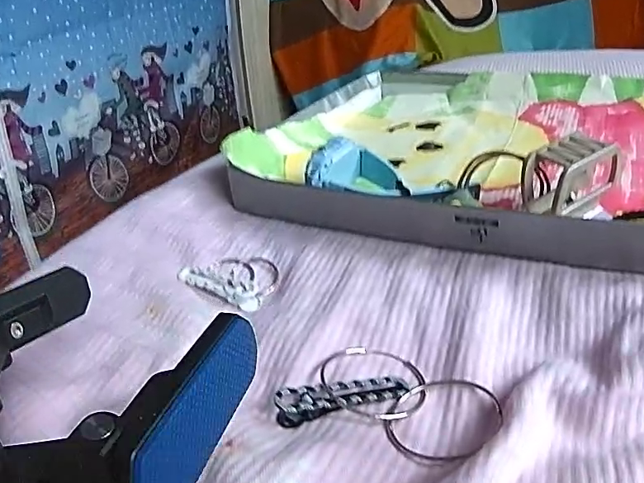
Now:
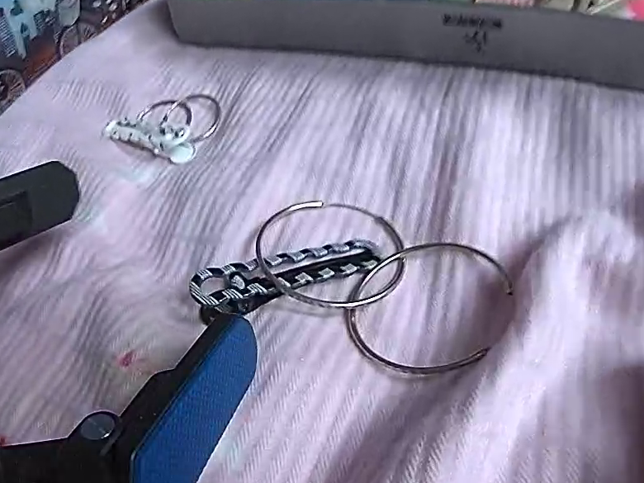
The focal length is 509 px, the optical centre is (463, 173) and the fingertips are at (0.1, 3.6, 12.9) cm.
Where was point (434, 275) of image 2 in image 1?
[446, 401]
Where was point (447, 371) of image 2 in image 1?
[456, 459]
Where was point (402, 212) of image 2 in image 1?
[424, 358]
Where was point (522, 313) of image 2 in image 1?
[507, 423]
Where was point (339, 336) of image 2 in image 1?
[381, 437]
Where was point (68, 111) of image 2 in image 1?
[143, 253]
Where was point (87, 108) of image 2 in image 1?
[160, 254]
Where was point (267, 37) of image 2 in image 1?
[313, 217]
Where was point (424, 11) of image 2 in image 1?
[441, 211]
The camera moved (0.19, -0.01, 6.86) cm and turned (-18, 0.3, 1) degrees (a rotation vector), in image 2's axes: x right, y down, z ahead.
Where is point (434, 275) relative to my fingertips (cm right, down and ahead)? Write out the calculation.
Same point in image 1: (446, 401)
Lens distortion: too large to triangulate
Depth by eye ~ 14.1 cm
Right of the camera = (x - centre x) * depth / focal length = (434 - 463) * 14.1 / 509 = -0.8 cm
Down from the camera = (y - centre y) * depth / focal length = (275 - 173) * 14.1 / 509 = 2.8 cm
From the fingertips = (right, down, depth) - fingertips = (-0.8, 2.8, 14.1) - (0.1, 3.6, 12.9) = (-0.9, -0.8, 1.2) cm
Between the fingers? maybe
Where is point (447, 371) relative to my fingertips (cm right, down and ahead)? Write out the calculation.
Same point in image 1: (456, 459)
Lens distortion: too large to triangulate
Depth by eye ~ 11.7 cm
Right of the camera ~ -0.4 cm
Down from the camera ~ 4.8 cm
From the fingertips = (right, down, depth) - fingertips = (-0.4, 4.8, 11.7) - (0.1, 3.6, 12.9) = (-0.5, 1.2, -1.2) cm
Between the fingers? yes
